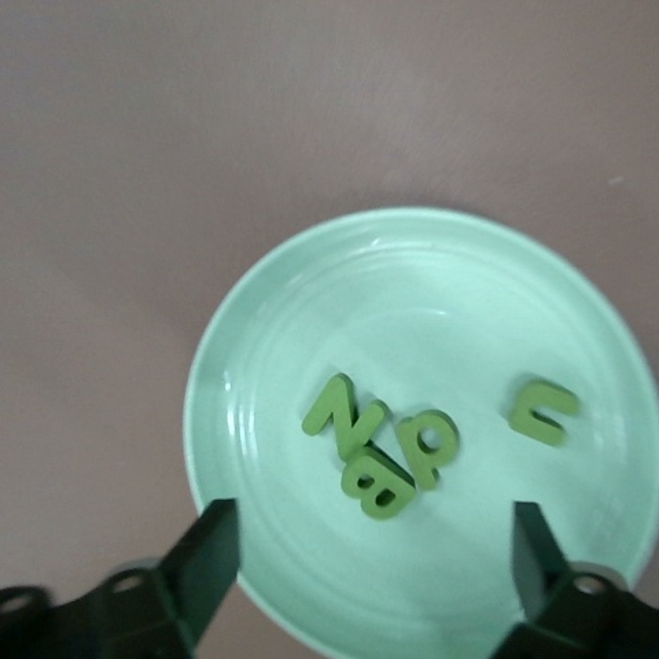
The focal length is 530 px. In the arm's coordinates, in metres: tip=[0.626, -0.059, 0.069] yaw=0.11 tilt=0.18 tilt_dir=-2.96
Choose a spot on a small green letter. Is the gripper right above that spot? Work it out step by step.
Small green letter: pixel (423, 459)
Spot straight below the gripper: (414, 460)
Error right in the picture: about 0.004 m
Error up in the picture: about 0.001 m
Picture right, in the arm's axes = (cos(yaw), sin(yaw)) = (cos(0.11), sin(0.11)) = (0.994, 0.110)
Picture up, in the arm's axes = (-sin(yaw), cos(yaw)) = (-0.110, 0.994)
Move = error right * picture right + error up * picture up = 0.004 * (0.994, 0.110) + 0.001 * (-0.110, 0.994) = (0.004, 0.001) m
Goal = tip + move = (0.626, -0.059) + (0.004, 0.001) = (0.630, -0.058) m
Distance to move = sqrt(0.004^2 + 0.001^2) = 0.004 m
Lined up (within 0.02 m)? 0.004 < 0.02, so yes
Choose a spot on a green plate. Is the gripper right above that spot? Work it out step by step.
Green plate: pixel (441, 309)
Spot straight below the gripper: (414, 460)
Error right in the picture: about 0.012 m
Error up in the picture: about 0.066 m
Picture right, in the arm's axes = (cos(yaw), sin(yaw)) = (cos(0.11), sin(0.11)) = (0.994, 0.110)
Picture up, in the arm's axes = (-sin(yaw), cos(yaw)) = (-0.110, 0.994)
Move = error right * picture right + error up * picture up = 0.012 * (0.994, 0.110) + 0.066 * (-0.110, 0.994) = (0.005, 0.067) m
Goal = tip + move = (0.626, -0.059) + (0.005, 0.067) = (0.631, 0.008) m
Distance to move = sqrt(0.005^2 + 0.067^2) = 0.067 m
Lined up (within 0.02 m)? 0.067 >= 0.02, so no
